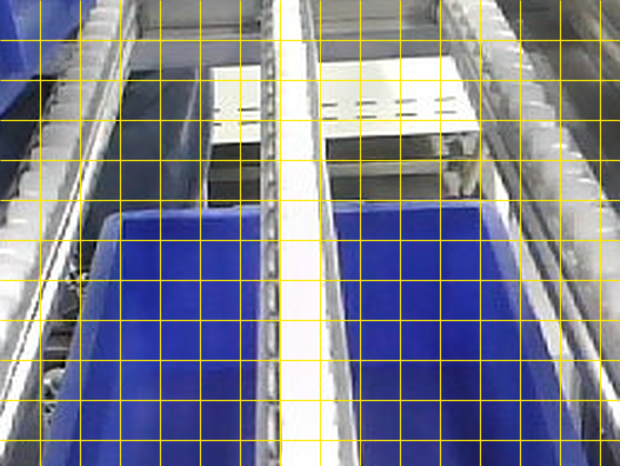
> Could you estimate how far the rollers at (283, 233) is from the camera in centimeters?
61.4 cm
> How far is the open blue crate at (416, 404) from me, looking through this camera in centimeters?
106.4 cm
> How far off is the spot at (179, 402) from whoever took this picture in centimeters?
107.7 cm
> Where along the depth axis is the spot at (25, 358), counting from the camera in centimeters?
54.4 cm
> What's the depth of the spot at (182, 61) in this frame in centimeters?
104.9 cm
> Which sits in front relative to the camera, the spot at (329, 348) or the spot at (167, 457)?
the spot at (329, 348)
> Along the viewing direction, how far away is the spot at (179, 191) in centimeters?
127.3 cm
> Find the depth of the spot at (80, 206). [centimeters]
69.6 cm
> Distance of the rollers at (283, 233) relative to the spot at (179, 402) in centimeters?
49.9 cm
